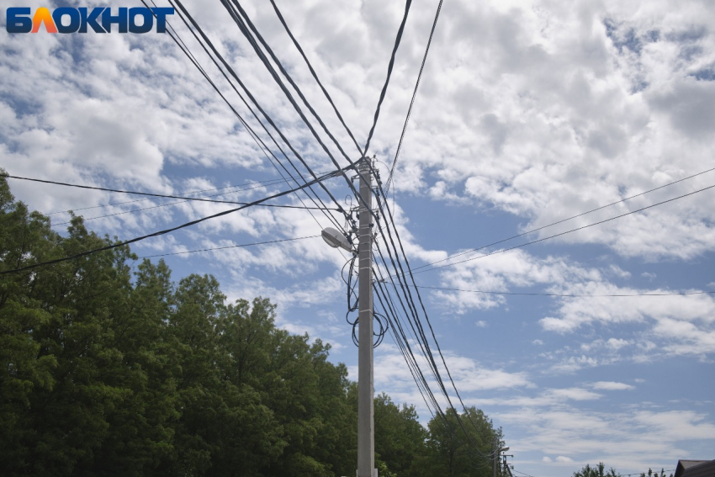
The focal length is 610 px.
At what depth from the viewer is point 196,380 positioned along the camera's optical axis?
29.3 m

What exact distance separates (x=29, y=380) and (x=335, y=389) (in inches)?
917

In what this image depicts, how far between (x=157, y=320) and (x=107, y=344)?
3485mm

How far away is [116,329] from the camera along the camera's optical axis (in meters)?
25.6

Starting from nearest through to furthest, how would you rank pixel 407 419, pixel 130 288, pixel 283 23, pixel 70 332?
pixel 283 23 < pixel 70 332 < pixel 130 288 < pixel 407 419

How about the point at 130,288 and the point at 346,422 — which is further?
the point at 346,422

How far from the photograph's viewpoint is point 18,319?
20.1m

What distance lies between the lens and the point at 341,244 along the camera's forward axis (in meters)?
11.0

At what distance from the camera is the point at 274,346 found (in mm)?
35000

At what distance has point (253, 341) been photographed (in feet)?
109

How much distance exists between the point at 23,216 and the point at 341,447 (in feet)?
75.7

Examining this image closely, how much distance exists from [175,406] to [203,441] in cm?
226

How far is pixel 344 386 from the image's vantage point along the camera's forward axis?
44531 millimetres

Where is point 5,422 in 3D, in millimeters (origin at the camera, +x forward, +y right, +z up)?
(20391, -11853, -6203)

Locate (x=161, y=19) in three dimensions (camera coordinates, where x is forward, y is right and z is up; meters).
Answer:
(6.57, -2.12, 2.37)

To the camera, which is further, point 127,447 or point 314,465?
point 314,465

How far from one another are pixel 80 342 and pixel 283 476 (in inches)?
595

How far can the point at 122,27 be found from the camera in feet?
37.5

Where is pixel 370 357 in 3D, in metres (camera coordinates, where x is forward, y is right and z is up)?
(10.16, 0.22, -2.00)

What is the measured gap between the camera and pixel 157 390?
26547mm

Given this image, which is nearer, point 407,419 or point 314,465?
point 314,465

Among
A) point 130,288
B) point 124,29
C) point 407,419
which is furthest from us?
point 407,419

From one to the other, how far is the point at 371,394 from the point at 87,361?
16.6 metres
